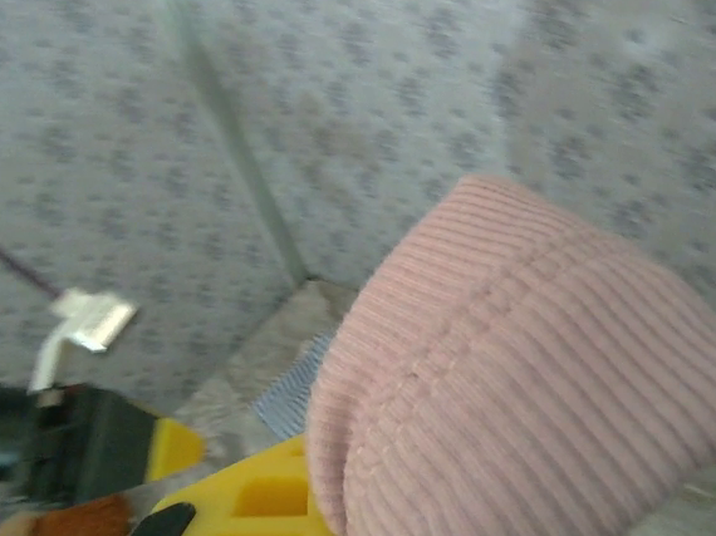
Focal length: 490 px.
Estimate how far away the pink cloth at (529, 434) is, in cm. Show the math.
Physical size ≈ 4.2 cm
Edge pixels: (368, 283), (629, 528)
Size in pixels = √((629 − 368)² + (528 − 283)²) = 358 px
Distance = focal length × physical size / size in pixels = 490 × 4.2 / 358 = 5.7 cm
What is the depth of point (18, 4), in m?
0.583
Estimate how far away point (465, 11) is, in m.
0.453
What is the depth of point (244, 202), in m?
0.878
